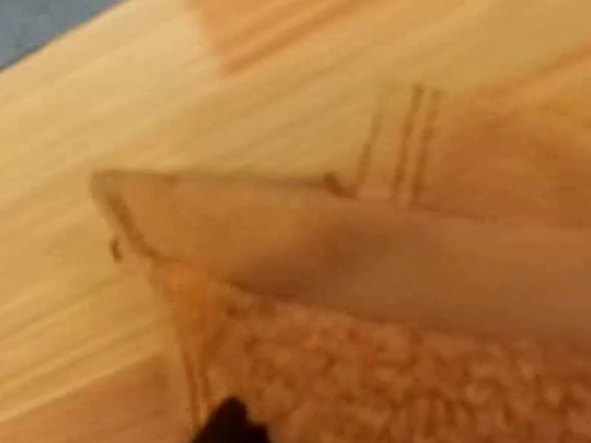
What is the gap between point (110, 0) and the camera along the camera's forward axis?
0.763 metres

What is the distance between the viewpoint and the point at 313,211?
136mm

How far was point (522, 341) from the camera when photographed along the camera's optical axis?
0.130 m

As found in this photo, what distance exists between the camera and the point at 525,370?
12.9 cm

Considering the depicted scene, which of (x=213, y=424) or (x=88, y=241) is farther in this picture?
(x=88, y=241)

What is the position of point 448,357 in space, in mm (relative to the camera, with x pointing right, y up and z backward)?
(19, -17, -131)

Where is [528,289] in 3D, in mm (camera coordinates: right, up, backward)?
(28, -8, -129)

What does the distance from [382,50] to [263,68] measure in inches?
0.64

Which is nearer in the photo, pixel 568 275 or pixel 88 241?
pixel 568 275

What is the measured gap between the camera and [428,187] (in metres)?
0.134

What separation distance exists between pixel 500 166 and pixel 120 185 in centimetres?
5.2

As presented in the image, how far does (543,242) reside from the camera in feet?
0.421

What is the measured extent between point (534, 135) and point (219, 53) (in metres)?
0.043

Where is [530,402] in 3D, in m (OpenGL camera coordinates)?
(0.029, -0.022, -0.128)

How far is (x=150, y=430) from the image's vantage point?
158mm

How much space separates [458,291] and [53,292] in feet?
0.203

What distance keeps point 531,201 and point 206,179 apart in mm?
43

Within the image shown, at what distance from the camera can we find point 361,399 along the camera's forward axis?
0.132 m

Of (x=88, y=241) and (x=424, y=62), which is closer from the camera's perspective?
(x=424, y=62)

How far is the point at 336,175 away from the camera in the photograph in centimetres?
14.1
